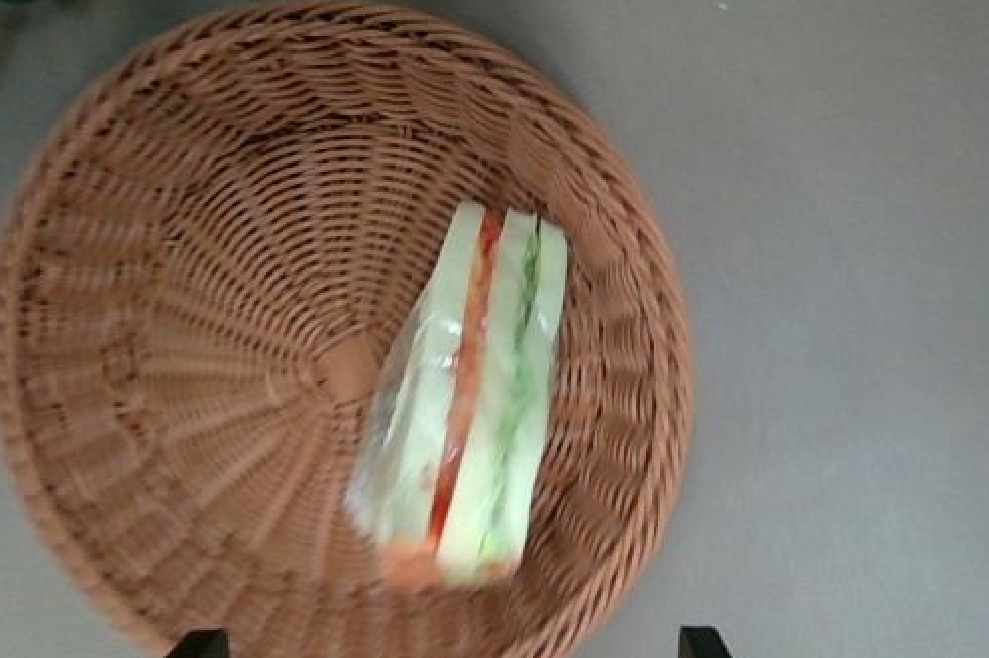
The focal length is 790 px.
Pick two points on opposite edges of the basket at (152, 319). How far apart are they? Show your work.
Physical span ≈ 27.8 cm
Edges: (20, 191), (664, 527)
Span in pixels = √((664 − 20)² + (527 − 191)²) = 726 px
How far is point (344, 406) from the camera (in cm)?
34.0
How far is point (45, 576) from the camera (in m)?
0.39
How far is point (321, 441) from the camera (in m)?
0.34
